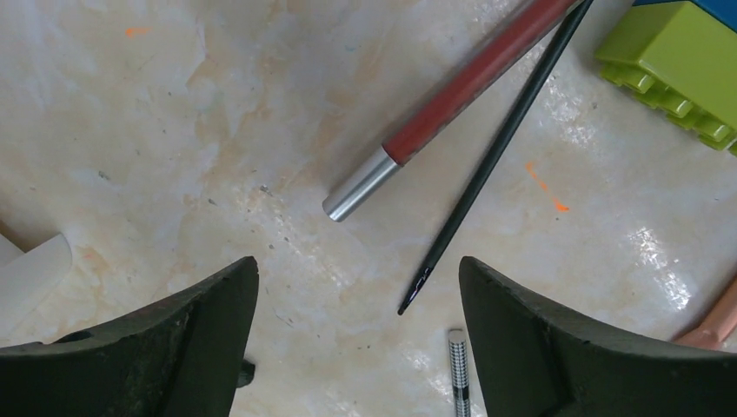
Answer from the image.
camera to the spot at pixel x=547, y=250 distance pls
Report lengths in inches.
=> 7.0in
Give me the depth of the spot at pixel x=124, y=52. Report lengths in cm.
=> 15.9cm
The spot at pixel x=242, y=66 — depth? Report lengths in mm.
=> 157mm
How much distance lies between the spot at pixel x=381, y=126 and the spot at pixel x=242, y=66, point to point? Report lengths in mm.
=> 63mm
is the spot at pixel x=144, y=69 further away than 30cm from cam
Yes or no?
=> no
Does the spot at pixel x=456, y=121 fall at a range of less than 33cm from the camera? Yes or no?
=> yes
